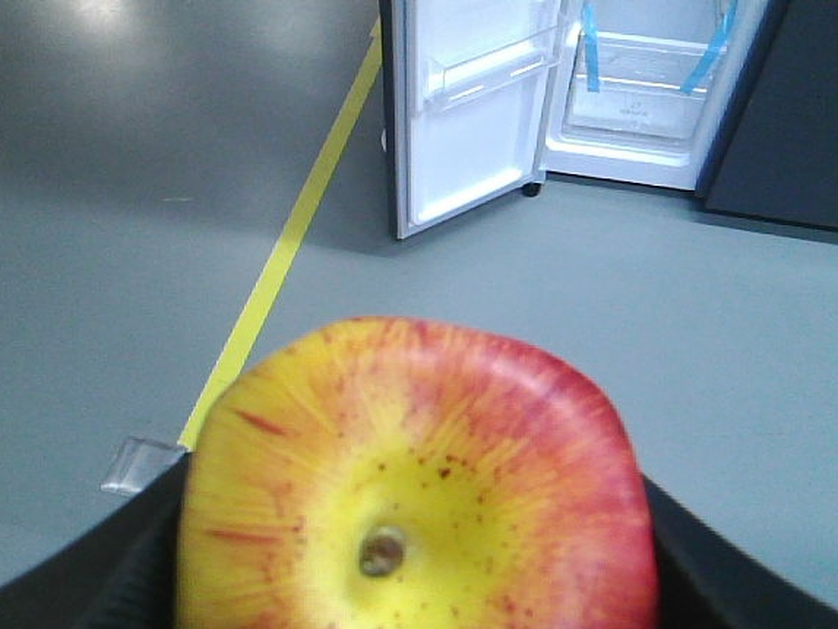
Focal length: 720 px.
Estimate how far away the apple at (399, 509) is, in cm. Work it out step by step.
Physical size: about 6.0 cm
Edges: (183, 509), (648, 509)
Size in the image = 648 - 183 = 465 px
Depth = focal length * physical size / size in the image = 720 * 6.0 / 465 = 9.3 cm
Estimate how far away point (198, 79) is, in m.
2.056
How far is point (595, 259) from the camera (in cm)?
160.1
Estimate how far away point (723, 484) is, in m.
1.270
